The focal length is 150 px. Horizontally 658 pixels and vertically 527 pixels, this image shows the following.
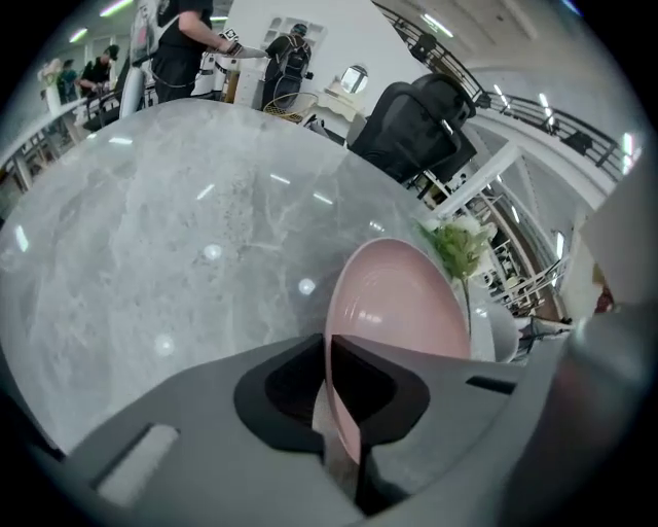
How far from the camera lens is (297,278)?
143 mm

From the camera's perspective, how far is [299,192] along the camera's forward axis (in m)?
0.21

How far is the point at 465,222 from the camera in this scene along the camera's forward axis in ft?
0.98

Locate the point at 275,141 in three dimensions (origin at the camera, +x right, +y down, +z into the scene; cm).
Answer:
(-10.4, -23.8, 25.8)

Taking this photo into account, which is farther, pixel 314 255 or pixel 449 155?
pixel 449 155

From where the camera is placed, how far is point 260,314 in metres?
0.11

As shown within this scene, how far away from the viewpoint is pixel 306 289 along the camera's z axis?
0.466ft

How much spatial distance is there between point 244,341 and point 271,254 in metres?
0.08

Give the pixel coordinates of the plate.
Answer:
[396, 309]

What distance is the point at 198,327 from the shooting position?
8.6 centimetres

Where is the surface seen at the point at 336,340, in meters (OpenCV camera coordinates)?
(0.007, 0.054, 0.098)

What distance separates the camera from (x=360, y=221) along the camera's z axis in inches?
9.30

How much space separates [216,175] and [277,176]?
0.272ft

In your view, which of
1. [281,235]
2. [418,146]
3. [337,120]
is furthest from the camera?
[337,120]

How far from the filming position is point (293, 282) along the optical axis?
139 millimetres

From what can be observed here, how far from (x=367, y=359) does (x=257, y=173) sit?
24.1 centimetres

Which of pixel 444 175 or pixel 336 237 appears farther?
pixel 444 175

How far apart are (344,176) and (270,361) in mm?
328
